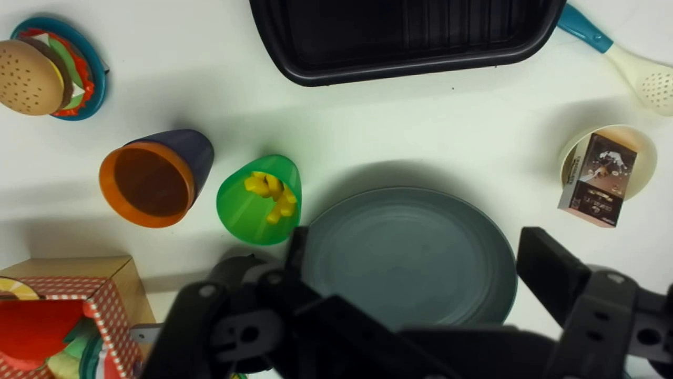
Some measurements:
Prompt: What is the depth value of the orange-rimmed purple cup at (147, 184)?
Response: It's 37.5 cm away.

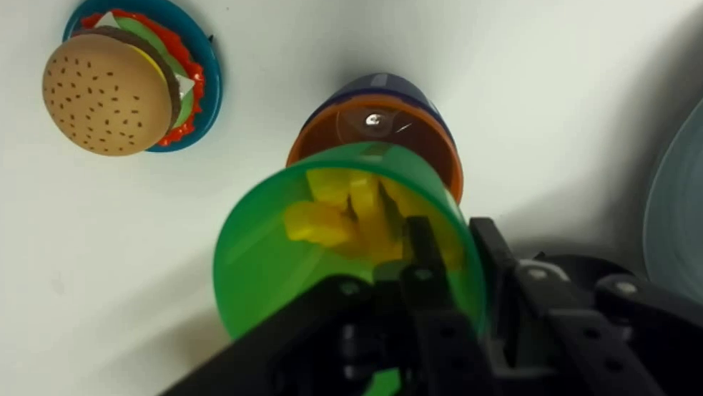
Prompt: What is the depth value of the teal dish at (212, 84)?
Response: It's 30.5 cm away.

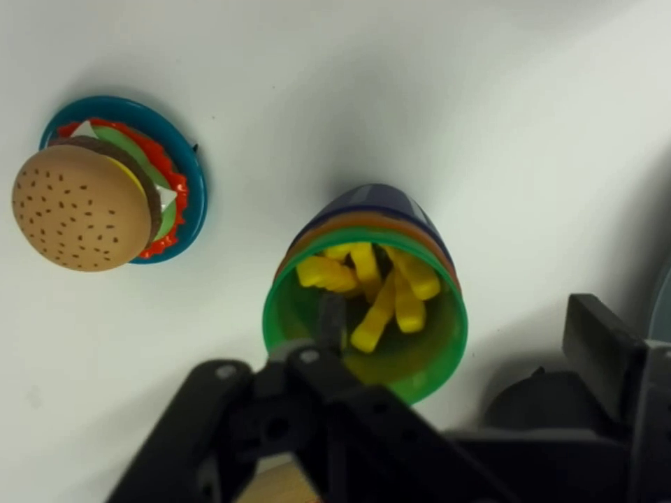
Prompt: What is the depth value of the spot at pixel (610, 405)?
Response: It's 13.1 cm away.

